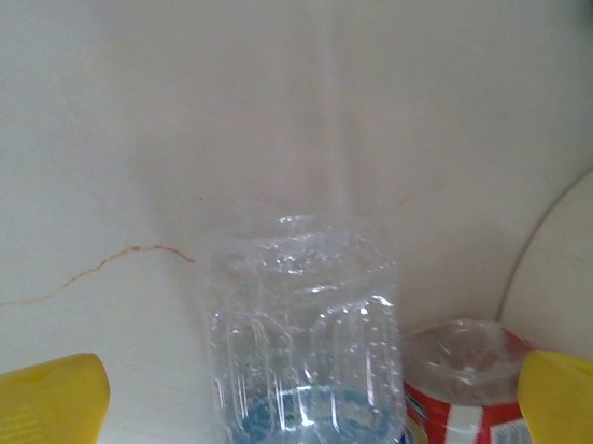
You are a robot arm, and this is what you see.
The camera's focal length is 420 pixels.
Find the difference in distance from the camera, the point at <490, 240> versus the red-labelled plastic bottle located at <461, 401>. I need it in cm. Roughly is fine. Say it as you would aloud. six centimetres
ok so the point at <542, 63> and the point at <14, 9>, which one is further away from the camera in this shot the point at <542, 63>
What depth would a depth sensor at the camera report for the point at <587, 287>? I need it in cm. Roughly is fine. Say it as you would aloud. sixteen centimetres
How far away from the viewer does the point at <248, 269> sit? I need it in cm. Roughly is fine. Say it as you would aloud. sixteen centimetres
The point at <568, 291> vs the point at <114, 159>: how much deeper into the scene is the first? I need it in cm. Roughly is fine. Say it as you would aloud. two centimetres
